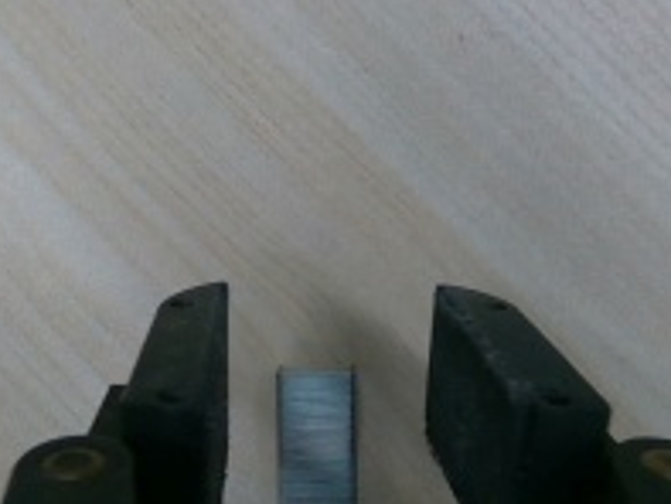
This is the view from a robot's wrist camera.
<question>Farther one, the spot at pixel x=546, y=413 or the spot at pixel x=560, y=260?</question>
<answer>spot at pixel x=560, y=260</answer>
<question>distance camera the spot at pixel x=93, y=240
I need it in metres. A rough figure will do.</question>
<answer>0.13</answer>
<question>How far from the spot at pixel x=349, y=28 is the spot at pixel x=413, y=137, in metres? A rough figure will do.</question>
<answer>0.02</answer>
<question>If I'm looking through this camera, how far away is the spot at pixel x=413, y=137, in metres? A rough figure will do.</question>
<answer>0.13</answer>
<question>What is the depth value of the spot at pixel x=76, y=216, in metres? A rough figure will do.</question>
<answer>0.13</answer>
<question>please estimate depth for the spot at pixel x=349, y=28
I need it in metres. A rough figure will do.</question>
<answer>0.13</answer>
